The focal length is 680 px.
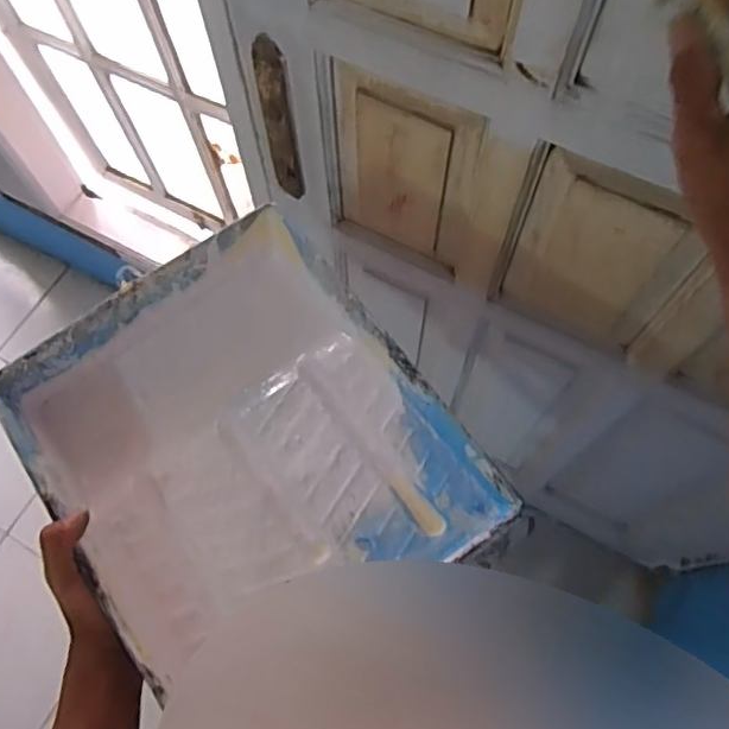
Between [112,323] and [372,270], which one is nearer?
[112,323]

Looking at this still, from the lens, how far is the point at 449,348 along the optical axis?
3.454 feet

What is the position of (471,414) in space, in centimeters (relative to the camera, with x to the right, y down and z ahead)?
(19.2, 8.9, 123.8)

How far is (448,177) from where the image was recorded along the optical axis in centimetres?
70.2

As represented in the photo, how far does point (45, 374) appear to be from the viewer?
573 mm

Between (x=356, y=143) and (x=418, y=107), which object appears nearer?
(x=418, y=107)

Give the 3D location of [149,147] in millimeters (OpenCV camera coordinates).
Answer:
(-434, -438, 1326)

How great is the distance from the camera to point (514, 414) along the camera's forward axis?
1.17 metres

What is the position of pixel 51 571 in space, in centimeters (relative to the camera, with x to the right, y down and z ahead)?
(-23.1, 15.2, 49.3)

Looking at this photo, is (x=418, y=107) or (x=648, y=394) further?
(x=648, y=394)

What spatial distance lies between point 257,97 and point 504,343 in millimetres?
466

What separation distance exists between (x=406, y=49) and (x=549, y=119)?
0.455ft

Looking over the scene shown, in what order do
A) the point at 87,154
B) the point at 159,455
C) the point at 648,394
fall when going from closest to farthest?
the point at 159,455
the point at 648,394
the point at 87,154

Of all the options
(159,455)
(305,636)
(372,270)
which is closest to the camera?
(305,636)

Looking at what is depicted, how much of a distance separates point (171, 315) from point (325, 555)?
10.12 inches

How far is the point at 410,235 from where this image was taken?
81.7 centimetres

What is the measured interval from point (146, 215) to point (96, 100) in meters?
0.30

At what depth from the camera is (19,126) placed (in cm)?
136.2

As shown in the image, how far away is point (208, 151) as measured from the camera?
46.52 inches

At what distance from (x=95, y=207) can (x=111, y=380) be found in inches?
44.22

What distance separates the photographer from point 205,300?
24.29 inches

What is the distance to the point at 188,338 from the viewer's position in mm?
617

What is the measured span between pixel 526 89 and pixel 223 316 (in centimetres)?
32.1
